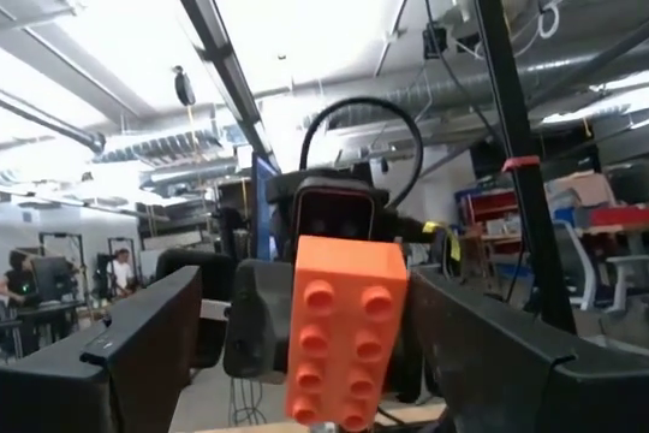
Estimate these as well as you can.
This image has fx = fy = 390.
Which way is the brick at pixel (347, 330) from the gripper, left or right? Right
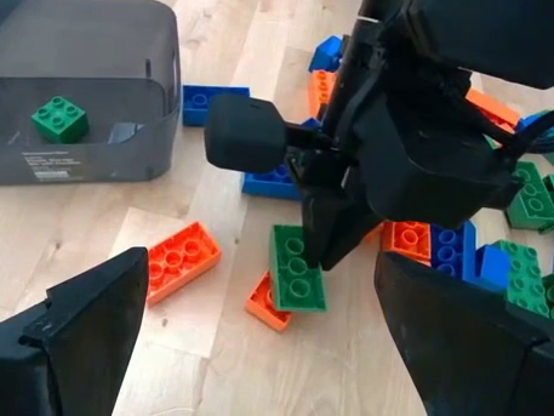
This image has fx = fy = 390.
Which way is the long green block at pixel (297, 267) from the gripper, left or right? Right
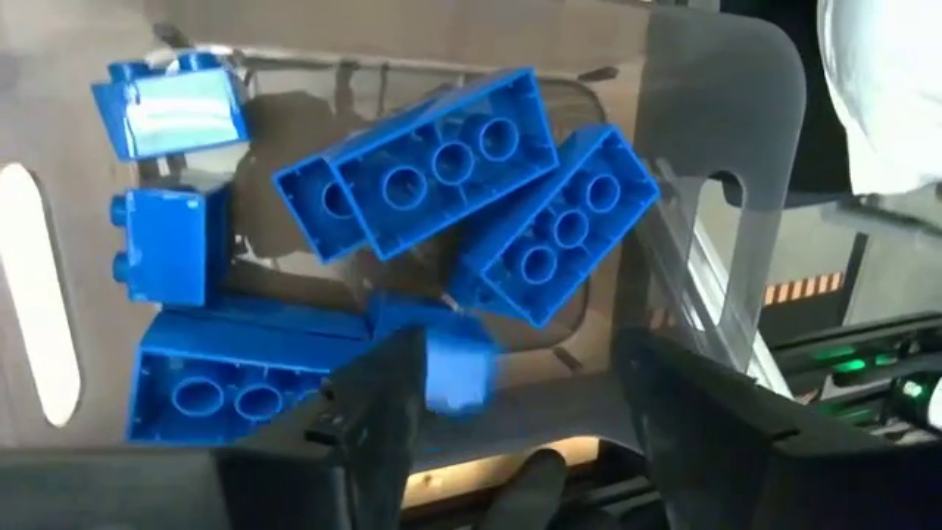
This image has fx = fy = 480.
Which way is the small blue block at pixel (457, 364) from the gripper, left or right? Left
